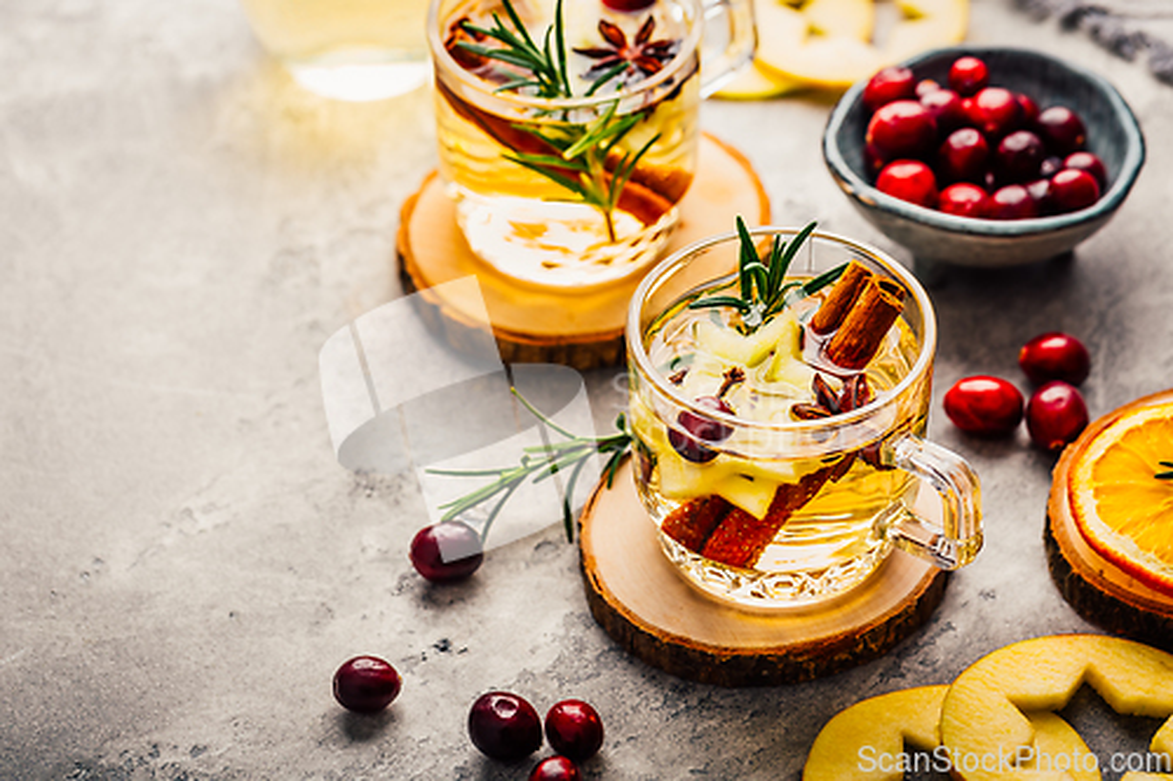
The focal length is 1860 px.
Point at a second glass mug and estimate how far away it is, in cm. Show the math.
Pixel: (796, 444)
Opposite edges: (636, 294), (960, 566)
Size in the image = √((960 - 636)² + (566 - 294)²) = 423 px
Actual size ≈ 10.6 cm
Depth = focal length · actual size / size in the image = 1860 · 10.6 / 423 = 46.6 cm
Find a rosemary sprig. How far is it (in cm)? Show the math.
Pixel: (540, 470)
Opposite edges: (442, 507), (629, 435)
Size in the image = √((629 - 442)² + (507 - 435)²) = 200 px
Actual size ≈ 5.7 cm
Depth = focal length · actual size / size in the image = 1860 · 5.7 / 200 = 53.0 cm
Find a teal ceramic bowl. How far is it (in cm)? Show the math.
Pixel: (993, 233)
Opposite edges: (843, 191), (1143, 137)
Size in the image = √((1143 - 843)² + (191 - 137)²) = 305 px
Actual size ≈ 9.2 cm
Depth = focal length · actual size / size in the image = 1860 · 9.2 / 305 = 56.1 cm
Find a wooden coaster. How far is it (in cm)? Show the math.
Pixel: (557, 310)
Opposite edges: (421, 310), (768, 212)
Size in the image = √((768 - 421)² + (310 - 212)²) = 361 px
Actual size ≈ 11.1 cm
Depth = focal length · actual size / size in the image = 1860 · 11.1 / 361 = 57.2 cm
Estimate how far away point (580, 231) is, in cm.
54.8
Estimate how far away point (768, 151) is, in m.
0.640
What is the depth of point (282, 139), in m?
0.659
